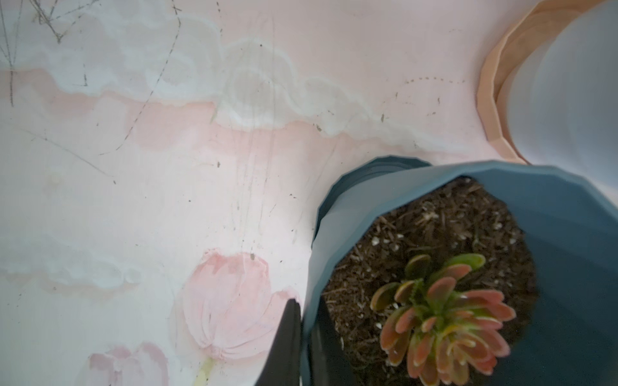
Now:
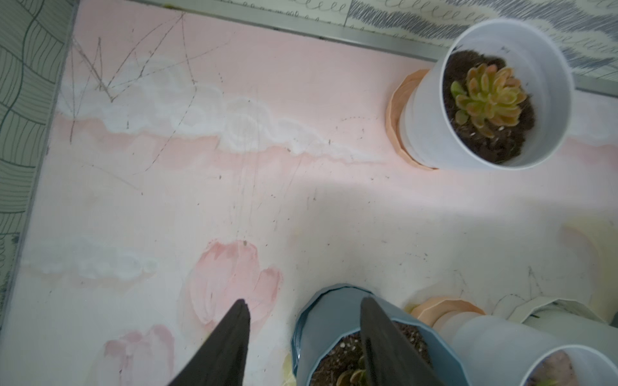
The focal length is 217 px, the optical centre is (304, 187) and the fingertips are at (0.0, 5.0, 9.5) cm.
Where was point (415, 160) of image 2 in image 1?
[521, 156]
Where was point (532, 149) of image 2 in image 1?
out of view
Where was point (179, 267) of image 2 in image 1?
[169, 280]
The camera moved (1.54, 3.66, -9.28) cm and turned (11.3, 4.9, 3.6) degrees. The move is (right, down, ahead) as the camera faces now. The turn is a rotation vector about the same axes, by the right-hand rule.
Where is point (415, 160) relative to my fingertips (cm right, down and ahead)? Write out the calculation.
Same point in image 1: (521, 156)
Lens distortion: small
Without the rotation = (521, 156) rotated by (-11.3, -4.9, -3.6) degrees = (483, 188)
Parallax in x = 483 - 415 = 68 px
Pixels from centre = 483 - 304 = 179 px
Depth = (focal length · move right - pixels from centre · move ahead) / parallax = (217 · 1.54 - 179 · (-9.28)) / 68 = (334.18 - (-1661.12)) / 68 = 1995.3 / 68 = 29.3 cm
Right of the camera ≈ 14.9 cm
Down from the camera ≈ -3.4 cm
Offset = (right, down, depth) - fingertips = (14.9, -3.4, 29.3) - (0.0, 5.0, 9.5) = (14.9, -8.4, 19.8) cm
Between the fingers? no
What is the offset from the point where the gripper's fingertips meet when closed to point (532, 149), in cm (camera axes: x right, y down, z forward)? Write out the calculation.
Same point in image 1: out of view, so can't triangulate
Estimated depth ≈ 20.8 cm
Right of the camera = (x - centre x) · depth / focal length = (532 - 304) · 20.8 / 217 = 21.9 cm
Down from the camera = (y - centre y) · depth / focal length = (149 - 187) · 20.8 / 217 = -3.6 cm
Offset = (right, down, depth) - fingertips = (21.9, -3.6, 20.8) - (0.0, 5.0, 9.5) = (21.9, -8.6, 11.3) cm
Between the fingers? no
